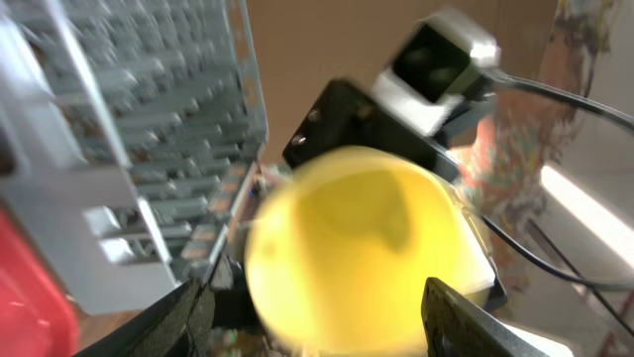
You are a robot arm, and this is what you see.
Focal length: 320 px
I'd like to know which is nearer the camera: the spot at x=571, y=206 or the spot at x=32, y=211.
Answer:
Of the spot at x=32, y=211 and the spot at x=571, y=206, the one nearer the lens is the spot at x=32, y=211.
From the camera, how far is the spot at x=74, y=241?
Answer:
The distance from the camera to the spot at x=74, y=241 is 262 mm.
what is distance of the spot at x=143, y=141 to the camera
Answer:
The spot at x=143, y=141 is at a depth of 280 mm.
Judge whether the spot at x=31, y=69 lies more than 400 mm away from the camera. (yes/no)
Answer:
no
